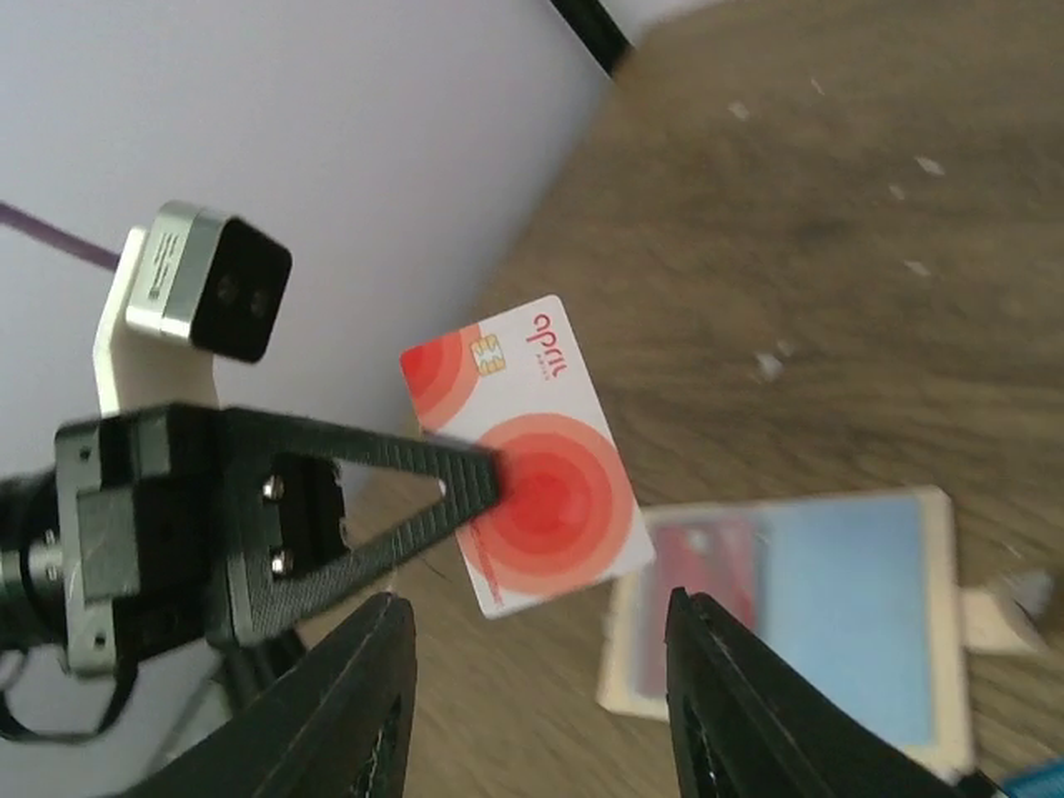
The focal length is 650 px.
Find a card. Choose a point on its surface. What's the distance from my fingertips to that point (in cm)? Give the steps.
Where the fingertips would meet: pixel (539, 633), depth ≈ 9.5 cm
Card: pixel (504, 386), depth ≈ 19.7 cm
Forward = object depth - fingertip depth = 19.7 - 9.5 = 10.2 cm
Right of the fingertips ≈ -0.9 cm
Down from the fingertips ≈ -3.8 cm
Total distance = √(forward² + right² + down²) = √(10.2² + (-0.9)² + (-3.8)²) = 10.9 cm
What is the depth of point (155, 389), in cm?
19.7
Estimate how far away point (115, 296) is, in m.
0.188
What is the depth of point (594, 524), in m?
0.188
